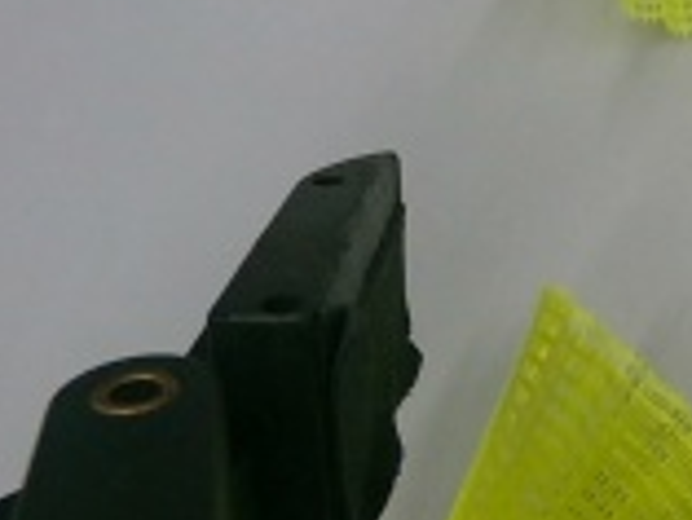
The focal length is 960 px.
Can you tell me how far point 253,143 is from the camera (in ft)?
0.673

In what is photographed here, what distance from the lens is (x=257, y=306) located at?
0.271 ft

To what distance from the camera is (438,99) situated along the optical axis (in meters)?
0.198

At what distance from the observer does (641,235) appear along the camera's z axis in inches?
6.91

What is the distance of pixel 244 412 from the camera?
0.082 m

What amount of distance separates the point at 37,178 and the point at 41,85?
0.023 m

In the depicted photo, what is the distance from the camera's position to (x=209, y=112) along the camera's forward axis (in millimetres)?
211

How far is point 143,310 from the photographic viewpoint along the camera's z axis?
19.7cm

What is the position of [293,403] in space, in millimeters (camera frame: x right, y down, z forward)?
(-4, 12, 81)

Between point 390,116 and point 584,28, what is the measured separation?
4.5cm

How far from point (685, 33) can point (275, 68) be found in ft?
0.284

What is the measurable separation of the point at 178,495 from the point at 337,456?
18 millimetres

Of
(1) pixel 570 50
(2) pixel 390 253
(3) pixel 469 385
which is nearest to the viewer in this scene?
(2) pixel 390 253

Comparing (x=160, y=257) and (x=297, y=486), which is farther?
(x=160, y=257)

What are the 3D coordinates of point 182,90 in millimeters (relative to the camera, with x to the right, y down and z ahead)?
(-33, -36, 215)

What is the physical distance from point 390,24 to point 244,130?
1.50 inches

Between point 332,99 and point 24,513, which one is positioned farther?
point 332,99

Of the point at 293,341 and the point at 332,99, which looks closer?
the point at 293,341

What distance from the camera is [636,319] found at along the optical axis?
0.557ft

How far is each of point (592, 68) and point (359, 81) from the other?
1.92 inches

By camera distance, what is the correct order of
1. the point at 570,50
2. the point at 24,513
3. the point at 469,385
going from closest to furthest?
the point at 24,513
the point at 469,385
the point at 570,50

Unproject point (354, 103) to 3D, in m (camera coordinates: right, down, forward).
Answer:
(0.003, -0.032, 0.203)

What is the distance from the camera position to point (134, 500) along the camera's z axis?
6.8cm
